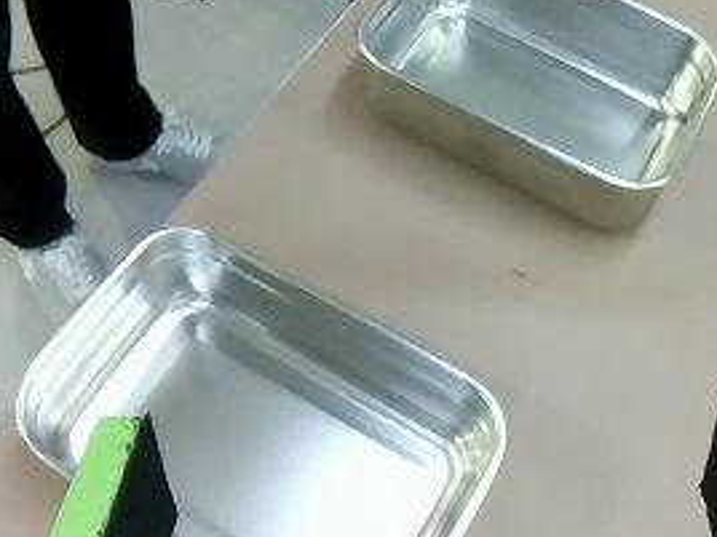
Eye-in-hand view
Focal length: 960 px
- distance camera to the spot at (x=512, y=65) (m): 0.571
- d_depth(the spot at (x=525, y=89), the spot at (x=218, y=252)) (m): 0.121
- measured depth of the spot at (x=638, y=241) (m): 0.514
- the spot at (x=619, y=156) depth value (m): 0.541
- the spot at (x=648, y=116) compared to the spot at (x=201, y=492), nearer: spot at (x=201, y=492)
